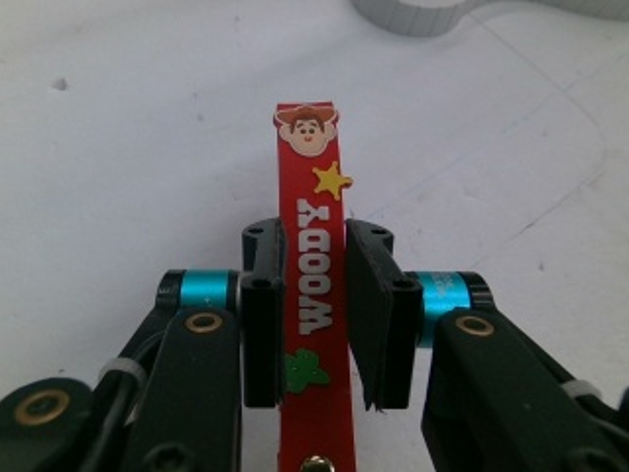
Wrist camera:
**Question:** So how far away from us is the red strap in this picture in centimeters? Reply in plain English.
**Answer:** Roughly 9.3cm from the viewpoint.

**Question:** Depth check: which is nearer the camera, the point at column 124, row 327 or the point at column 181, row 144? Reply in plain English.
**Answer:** The point at column 124, row 327 is closer.

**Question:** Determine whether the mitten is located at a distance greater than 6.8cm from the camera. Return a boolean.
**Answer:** I'd need a view that shows the mitten, and this one doesn't.

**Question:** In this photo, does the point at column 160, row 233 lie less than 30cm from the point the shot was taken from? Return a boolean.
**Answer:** True

